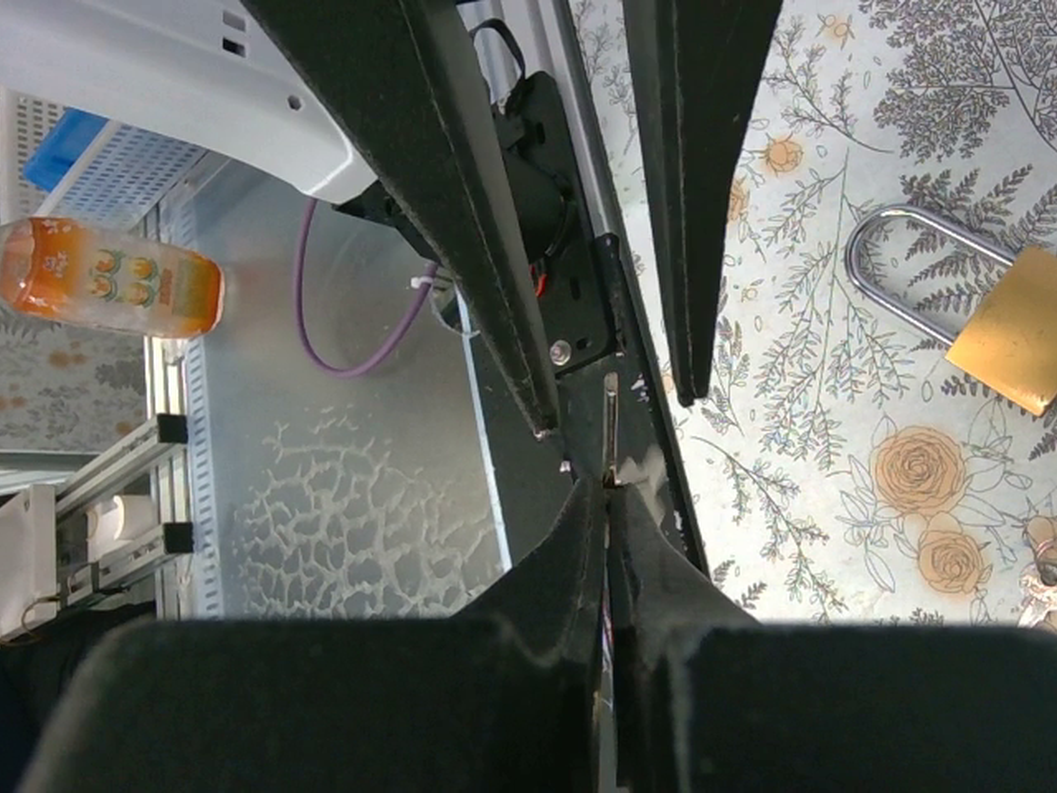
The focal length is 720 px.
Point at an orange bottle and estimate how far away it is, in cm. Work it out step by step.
Location: (90, 276)
Edge pixels: (60, 320), (84, 224)
Size in pixels = √((84 − 60)² + (320 − 224)²) = 99 px
True size ≈ 8.1 cm
Depth = focal length × true size ÷ size in pixels = 720 × 8.1 ÷ 99 = 58.9 cm
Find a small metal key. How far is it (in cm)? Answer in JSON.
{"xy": [1047, 598], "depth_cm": 28.5}
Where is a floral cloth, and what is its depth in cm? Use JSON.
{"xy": [1023, 114], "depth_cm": 30.9}
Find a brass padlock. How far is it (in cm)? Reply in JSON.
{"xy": [1052, 306], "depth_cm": 28.1}
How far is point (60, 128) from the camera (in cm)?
65.7
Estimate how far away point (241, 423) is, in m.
0.633
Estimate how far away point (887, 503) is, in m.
0.324
